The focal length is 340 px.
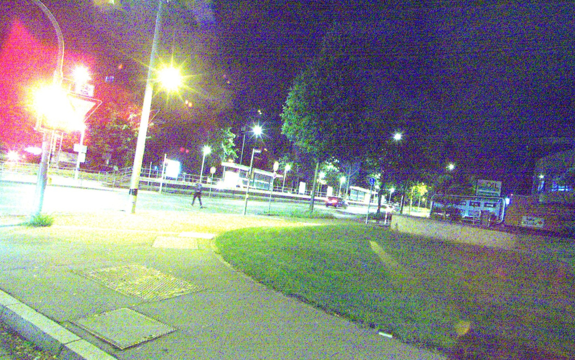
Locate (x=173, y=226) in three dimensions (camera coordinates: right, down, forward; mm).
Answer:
(-3507, 1398, 10659)

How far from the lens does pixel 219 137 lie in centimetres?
5670

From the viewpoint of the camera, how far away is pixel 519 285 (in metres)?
4.99

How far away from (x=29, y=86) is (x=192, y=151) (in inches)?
832

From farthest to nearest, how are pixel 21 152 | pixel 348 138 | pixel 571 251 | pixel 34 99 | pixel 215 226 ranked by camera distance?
1. pixel 21 152
2. pixel 34 99
3. pixel 348 138
4. pixel 215 226
5. pixel 571 251

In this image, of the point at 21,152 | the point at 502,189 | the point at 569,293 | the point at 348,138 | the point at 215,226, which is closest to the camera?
the point at 569,293

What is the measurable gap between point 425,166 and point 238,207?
88.8 ft

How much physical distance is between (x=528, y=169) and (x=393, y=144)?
119ft

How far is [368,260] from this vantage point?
5984mm

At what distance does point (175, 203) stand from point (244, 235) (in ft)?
48.2

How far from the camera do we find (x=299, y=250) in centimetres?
689

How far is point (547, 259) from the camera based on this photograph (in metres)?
6.29

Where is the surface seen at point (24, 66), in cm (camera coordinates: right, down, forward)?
(-3336, -1376, 4593)

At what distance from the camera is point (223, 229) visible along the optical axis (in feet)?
37.4

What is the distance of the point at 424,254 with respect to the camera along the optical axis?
6.17 metres

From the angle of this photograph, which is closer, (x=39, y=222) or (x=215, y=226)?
(x=39, y=222)

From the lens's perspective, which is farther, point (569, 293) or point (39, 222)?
point (39, 222)

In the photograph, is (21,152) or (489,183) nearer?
(21,152)

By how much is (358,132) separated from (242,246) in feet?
59.2

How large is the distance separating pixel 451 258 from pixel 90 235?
7628 millimetres

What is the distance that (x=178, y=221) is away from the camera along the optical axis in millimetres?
12282

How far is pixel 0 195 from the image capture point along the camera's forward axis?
14.8 metres

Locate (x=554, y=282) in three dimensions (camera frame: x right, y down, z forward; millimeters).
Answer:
(4293, 1574, 5169)
